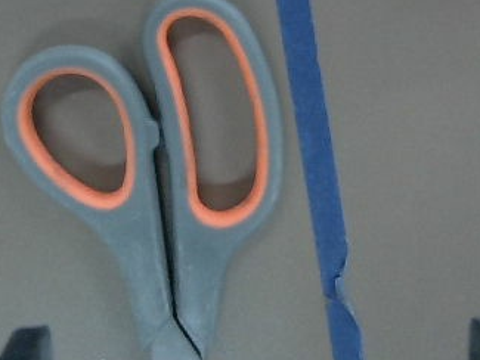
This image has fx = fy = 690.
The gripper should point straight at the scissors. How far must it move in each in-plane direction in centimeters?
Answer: 2.2 centimeters to the left, 0.4 centimeters up.
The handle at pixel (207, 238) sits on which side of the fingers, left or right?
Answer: Left.
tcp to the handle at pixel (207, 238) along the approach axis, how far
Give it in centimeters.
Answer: Roughly 4.8 centimeters.
